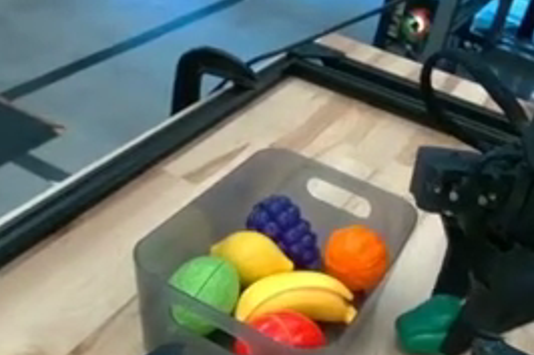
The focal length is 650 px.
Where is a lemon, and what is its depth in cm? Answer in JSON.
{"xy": [245, 247], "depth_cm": 49.1}
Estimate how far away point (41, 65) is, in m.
2.63
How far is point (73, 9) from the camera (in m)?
3.16
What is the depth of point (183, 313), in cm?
40.2
